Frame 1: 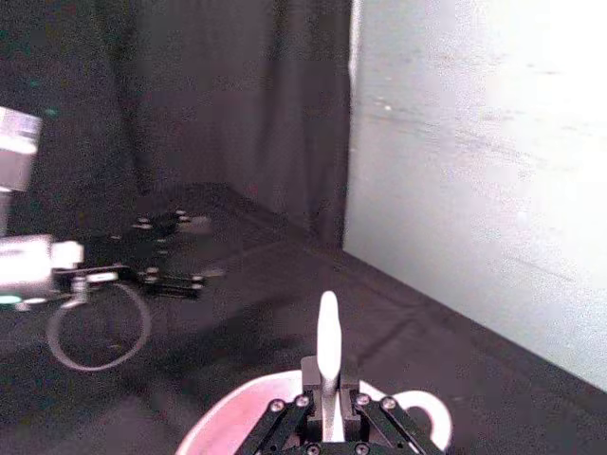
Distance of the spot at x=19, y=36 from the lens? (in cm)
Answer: 59.1 cm
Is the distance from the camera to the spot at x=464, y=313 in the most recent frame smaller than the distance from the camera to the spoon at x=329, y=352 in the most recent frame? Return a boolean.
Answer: false
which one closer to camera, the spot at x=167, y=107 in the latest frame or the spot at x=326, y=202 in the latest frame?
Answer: the spot at x=167, y=107 in the latest frame
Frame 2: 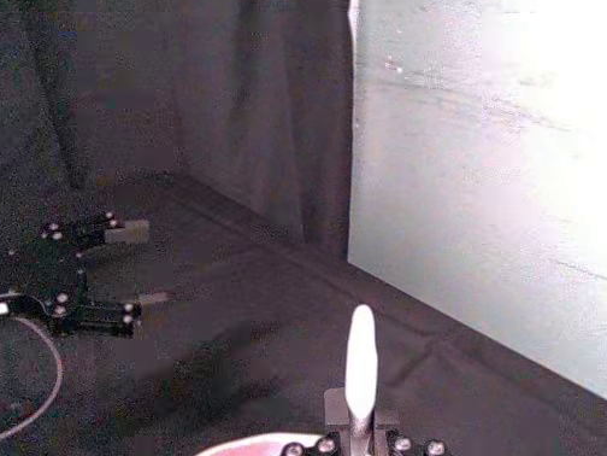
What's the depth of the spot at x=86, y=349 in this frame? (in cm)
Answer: 44.6 cm
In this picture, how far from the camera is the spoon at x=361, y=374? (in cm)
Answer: 14.7 cm
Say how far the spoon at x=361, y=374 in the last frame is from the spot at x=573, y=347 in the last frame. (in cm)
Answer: 70.2 cm
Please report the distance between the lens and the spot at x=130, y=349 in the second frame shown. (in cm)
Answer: 44.6 cm
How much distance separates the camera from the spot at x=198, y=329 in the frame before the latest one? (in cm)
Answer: 44.5 cm
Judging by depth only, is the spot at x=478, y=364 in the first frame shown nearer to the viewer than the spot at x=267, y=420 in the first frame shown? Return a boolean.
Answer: false
